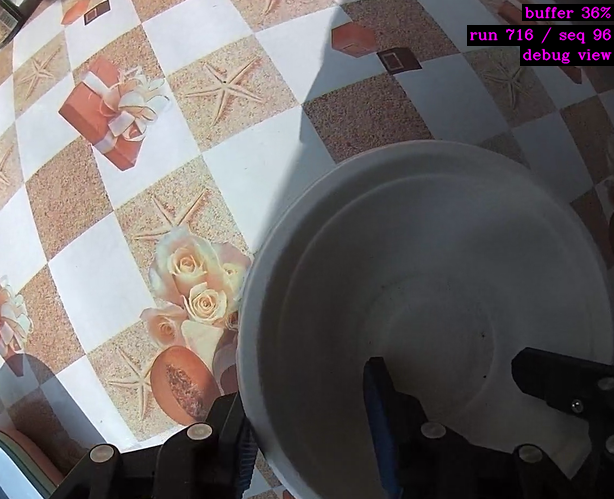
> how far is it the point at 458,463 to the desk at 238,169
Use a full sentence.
Between the point at 458,463 and the desk at 238,169, the distance is 234 mm.
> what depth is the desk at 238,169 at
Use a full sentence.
The desk at 238,169 is at a depth of 247 mm.
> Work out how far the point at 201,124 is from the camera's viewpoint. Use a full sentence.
Looking through the camera, the point at 201,124 is about 247 mm away.
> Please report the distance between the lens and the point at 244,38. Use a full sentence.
From the viewpoint of this photo, the point at 244,38 is 252 mm away.
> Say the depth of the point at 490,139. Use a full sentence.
The camera is separated from the point at 490,139 by 254 mm.
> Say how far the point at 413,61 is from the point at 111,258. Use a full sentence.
The point at 413,61 and the point at 111,258 are 307 mm apart.
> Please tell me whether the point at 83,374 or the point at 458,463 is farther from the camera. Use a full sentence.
Of the point at 83,374 and the point at 458,463, the camera is farther from the point at 83,374.
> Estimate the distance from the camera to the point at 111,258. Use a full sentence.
Looking through the camera, the point at 111,258 is about 237 mm away.
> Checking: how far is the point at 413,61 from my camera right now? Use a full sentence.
From the lens, the point at 413,61 is about 257 mm away.
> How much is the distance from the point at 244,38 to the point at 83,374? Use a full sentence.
distance from the point at 244,38 to the point at 83,374 is roughly 324 mm
